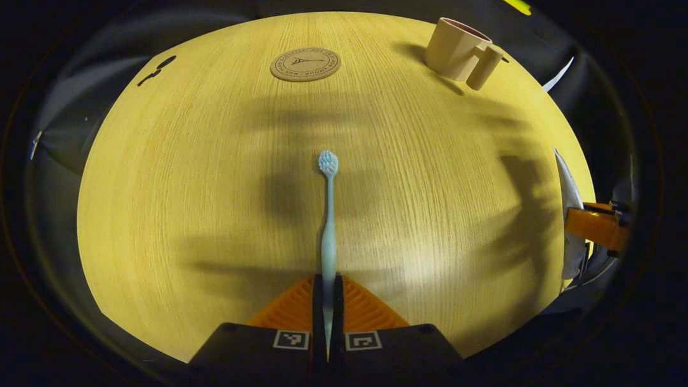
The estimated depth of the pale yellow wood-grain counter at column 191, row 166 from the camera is 158 mm.
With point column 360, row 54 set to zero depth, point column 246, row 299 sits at -83 mm.
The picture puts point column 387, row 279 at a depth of 143 mm.
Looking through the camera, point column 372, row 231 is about 153 mm away.
